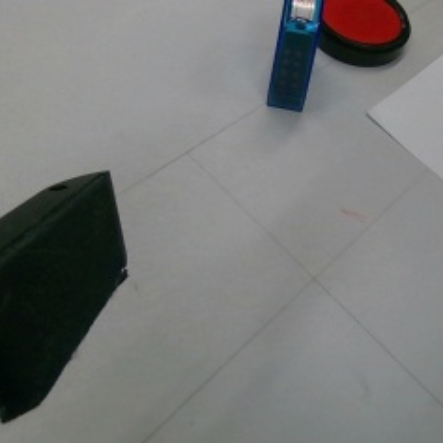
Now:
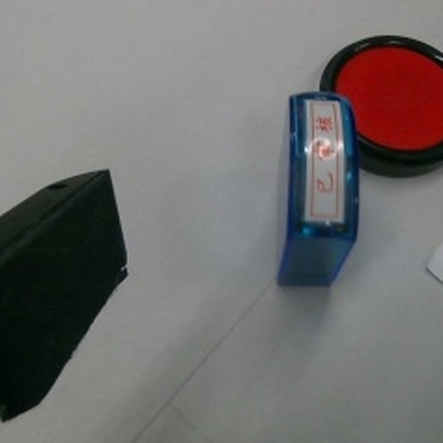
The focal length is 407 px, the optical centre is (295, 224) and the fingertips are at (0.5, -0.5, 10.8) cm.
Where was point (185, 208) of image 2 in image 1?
[210, 57]
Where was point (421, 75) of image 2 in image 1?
[374, 4]
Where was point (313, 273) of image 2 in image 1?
[289, 101]
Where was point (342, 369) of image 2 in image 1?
[303, 155]
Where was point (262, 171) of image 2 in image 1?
[264, 46]
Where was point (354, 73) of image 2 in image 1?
out of view
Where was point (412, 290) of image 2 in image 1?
[355, 123]
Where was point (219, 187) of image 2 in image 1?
[234, 51]
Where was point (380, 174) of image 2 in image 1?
[343, 62]
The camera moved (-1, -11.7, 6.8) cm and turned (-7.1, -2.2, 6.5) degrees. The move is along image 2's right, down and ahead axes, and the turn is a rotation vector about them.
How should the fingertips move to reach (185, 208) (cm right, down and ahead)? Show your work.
Match in image 1: (210, 57)
Lens distortion: small
Corrected for the turn = (210, 57) rotated by (7.1, 2.2, -6.5) degrees = (199, 7)
Shift in y = 7 - 208 = -201 px
Pixels from centre = 7 - 224 = -217 px
Depth = (focal length × move down - pixels from centre × move ahead) / shift = (407 × (-11.7) - (-217) × 6.8) / (-201) = (-4761.9 - (-1475.6)) / (-201) = -3286.3 / (-201) = 16.3 cm
Right of the camera = (x - centre x) × depth / focal length = (185 - 295) × 16.3 / 407 = -4.4 cm
Down from the camera = (y - centre y) × depth / focal length = (208 - 224) × 16.3 / 407 = -0.6 cm
Offset = (right, down, depth) - fingertips = (-4.4, -0.6, 16.3) - (0.5, -0.5, 10.8) = (-4.9, -0.1, 5.5) cm
Would closing now pinch that exact spot? no
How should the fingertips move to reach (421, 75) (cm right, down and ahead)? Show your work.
Match in image 1: (374, 4)
Lens distortion: small
Corrected for the turn = (374, 4) rotated by (7.1, 2.2, -6.5) degrees = (367, -78)
Shift in y = -78 - 75 = -153 px
Pixels from centre = -78 - 224 = -302 px
Depth = (focal length × move down - pixels from centre × move ahead) / shift = (407 × (-11.7) - (-302) × 6.8) / (-153) = (-4761.9 - (-2053.6)) / (-153) = -2708.3 / (-153) = 17.7 cm
Right of the camera = (x - centre x) × depth / focal length = (421 - 295) × 17.7 / 407 = 5.5 cm
Down from the camera = (y - centre y) × depth / focal length = (75 - 224) × 17.7 / 407 = -6.5 cm
Offset = (right, down, depth) - fingertips = (5.5, -6.5, 17.7) - (0.5, -0.5, 10.8) = (5.0, -6.0, 6.9) cm
Would closing now pinch that exact spot? no
